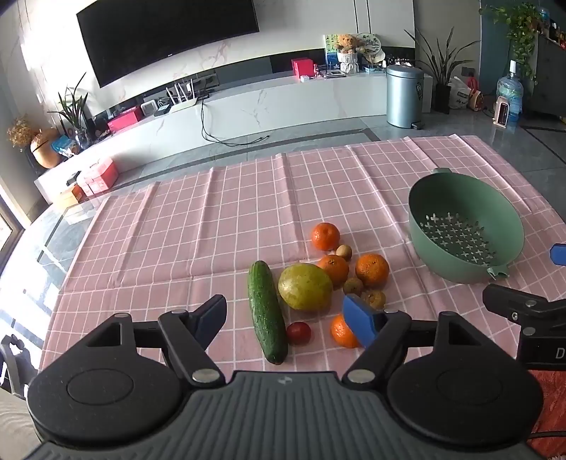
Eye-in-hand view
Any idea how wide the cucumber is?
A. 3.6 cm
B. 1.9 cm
A. 3.6 cm
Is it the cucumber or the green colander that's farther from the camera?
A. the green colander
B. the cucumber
A. the green colander
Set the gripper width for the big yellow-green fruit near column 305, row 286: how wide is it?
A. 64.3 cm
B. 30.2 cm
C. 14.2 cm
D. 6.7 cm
D. 6.7 cm
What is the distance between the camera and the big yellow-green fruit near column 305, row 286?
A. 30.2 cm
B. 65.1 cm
A. 30.2 cm
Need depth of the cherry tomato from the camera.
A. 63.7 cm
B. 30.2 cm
B. 30.2 cm
